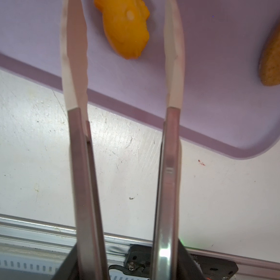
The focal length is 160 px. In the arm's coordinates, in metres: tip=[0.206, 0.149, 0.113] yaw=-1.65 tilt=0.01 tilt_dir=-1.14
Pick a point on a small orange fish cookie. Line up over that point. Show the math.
Small orange fish cookie: at (123, 32)
Going straight down, the gripper lands at: (130, 147)
Gap right in the picture: about -0.005 m
Gap up in the picture: about 0.105 m
Picture right, in the arm's axes = (cos(yaw), sin(yaw)) = (cos(-1.65), sin(-1.65)) = (-0.079, -0.997)
Picture up, in the arm's axes = (-sin(yaw), cos(yaw)) = (0.997, -0.079)
Move = gap right * picture right + gap up * picture up = -0.005 * (-0.079, -0.997) + 0.105 * (0.997, -0.079) = (0.105, -0.003) m
Target = tip + move = (0.206, 0.149) + (0.105, -0.003) = (0.311, 0.146) m
Length of the move = sqrt(0.105^2 + (-0.003)^2) = 0.105 m
Already lined up (within 0.02 m)? 0.105 >= 0.02, so no
